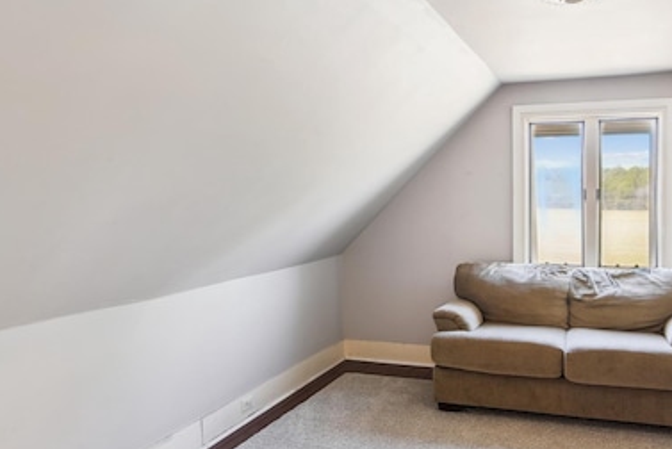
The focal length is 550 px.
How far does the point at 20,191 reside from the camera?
1.69 meters

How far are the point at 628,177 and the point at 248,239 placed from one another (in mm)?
2673

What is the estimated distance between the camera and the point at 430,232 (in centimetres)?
425

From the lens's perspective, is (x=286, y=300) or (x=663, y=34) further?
(x=286, y=300)

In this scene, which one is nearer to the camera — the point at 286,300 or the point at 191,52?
the point at 191,52

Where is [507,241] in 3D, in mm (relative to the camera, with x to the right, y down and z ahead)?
(1291, 129, 4011)

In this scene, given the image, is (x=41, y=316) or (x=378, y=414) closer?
(x=41, y=316)

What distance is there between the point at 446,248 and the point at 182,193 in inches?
97.6

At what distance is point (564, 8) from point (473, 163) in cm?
192

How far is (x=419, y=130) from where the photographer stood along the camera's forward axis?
337 cm

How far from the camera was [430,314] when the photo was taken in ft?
14.0

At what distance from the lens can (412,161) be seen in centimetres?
385

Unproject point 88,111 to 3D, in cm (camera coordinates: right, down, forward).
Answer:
(-64, -30, 156)

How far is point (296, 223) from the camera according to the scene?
323cm

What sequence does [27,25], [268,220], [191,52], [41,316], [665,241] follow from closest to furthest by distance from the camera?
[27,25]
[191,52]
[41,316]
[268,220]
[665,241]

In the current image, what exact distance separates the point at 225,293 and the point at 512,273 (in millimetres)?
1899

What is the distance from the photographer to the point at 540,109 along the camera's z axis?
3.82 m

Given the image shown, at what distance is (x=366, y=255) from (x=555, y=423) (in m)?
1.93

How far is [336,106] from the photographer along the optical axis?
2.37 m

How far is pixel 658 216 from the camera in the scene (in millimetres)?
3571

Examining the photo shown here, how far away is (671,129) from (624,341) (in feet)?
4.97

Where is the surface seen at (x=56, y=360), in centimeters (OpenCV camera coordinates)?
(-108, 53, 240)

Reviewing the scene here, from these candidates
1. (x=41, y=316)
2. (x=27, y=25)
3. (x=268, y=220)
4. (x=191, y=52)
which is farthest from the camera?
(x=268, y=220)
